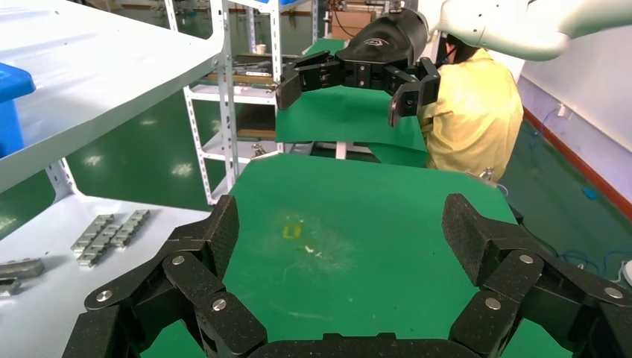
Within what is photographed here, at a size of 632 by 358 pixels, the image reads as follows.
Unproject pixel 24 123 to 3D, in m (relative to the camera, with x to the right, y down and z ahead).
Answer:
(-0.294, -0.060, 0.323)

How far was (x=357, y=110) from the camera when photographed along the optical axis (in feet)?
4.480

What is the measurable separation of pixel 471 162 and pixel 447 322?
1148mm

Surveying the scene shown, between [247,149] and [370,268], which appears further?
[247,149]

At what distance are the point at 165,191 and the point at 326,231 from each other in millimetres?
1761

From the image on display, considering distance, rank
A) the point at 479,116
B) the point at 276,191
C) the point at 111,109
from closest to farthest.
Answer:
1. the point at 111,109
2. the point at 276,191
3. the point at 479,116

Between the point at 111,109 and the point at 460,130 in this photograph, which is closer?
the point at 111,109

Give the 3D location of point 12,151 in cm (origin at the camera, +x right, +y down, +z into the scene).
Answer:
(-24.0, -2.5, 25.4)

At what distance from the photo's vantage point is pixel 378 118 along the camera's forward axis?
137.4 cm

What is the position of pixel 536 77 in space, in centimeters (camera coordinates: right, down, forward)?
(223.2, -107.4, 325.7)

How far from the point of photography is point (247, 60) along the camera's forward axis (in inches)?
71.55

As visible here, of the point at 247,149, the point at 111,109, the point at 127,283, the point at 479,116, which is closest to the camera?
the point at 127,283

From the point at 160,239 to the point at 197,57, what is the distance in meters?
0.393

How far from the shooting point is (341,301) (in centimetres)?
47.0

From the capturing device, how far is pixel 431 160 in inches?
59.91

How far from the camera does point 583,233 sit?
196.9cm

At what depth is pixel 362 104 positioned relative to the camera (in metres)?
1.348

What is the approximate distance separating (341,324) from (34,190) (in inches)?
93.45

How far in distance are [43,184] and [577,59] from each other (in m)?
4.161

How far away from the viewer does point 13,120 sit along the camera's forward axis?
0.811 ft

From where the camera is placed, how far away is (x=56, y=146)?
28.7 centimetres

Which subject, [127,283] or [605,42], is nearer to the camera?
[127,283]

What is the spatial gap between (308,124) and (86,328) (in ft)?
4.523
